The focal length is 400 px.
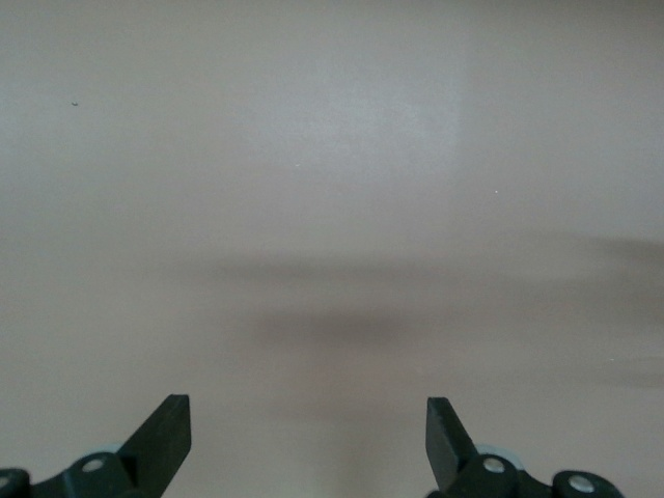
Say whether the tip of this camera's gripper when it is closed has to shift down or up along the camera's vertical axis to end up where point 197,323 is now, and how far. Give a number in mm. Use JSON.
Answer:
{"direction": "down", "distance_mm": 41}

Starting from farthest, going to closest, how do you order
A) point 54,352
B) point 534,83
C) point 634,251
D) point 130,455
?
point 54,352 → point 634,251 → point 534,83 → point 130,455

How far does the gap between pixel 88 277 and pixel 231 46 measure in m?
0.386

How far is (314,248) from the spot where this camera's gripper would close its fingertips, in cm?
41.1

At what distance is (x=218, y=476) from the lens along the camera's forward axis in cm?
63.7

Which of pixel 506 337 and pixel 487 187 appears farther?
pixel 506 337

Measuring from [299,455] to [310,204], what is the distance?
391 millimetres

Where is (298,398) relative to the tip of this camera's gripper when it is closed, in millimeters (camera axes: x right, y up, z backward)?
(-46, -159, -445)

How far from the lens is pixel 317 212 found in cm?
56.0

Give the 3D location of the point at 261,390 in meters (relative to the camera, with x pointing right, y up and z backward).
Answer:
(-0.111, -0.208, -0.609)

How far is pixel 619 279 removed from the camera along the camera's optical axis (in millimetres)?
567

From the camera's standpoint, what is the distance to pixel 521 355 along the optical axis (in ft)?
1.934

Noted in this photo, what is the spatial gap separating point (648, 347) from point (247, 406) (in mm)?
602

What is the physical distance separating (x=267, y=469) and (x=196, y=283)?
1.036ft

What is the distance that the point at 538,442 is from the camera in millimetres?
613

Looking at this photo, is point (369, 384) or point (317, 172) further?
point (369, 384)

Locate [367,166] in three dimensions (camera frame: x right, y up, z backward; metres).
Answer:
(0.044, 0.118, -0.548)

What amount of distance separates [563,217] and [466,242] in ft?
0.452

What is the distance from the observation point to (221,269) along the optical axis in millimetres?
578

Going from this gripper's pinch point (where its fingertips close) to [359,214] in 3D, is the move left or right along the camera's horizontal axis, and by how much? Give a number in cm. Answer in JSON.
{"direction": "right", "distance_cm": 4.4}

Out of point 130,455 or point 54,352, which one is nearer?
point 130,455

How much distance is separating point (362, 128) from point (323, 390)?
0.385 metres

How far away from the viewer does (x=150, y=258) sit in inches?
22.75

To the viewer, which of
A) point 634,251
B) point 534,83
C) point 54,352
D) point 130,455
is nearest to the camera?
point 130,455

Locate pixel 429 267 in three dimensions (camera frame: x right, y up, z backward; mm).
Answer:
(133, -19, -570)

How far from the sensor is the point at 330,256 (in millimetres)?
571

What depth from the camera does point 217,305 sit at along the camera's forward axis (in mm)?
588
